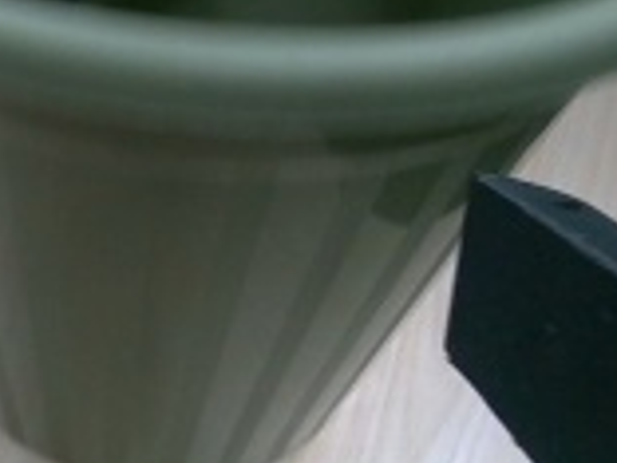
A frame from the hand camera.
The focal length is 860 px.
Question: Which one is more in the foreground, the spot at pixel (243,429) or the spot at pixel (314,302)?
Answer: It looks like the spot at pixel (314,302) is nearer.

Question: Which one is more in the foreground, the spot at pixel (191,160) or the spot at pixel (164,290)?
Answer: It looks like the spot at pixel (191,160) is nearer.

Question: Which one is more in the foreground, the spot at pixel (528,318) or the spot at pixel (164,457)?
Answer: It looks like the spot at pixel (528,318) is nearer.

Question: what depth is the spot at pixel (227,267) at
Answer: Close to 17 centimetres.

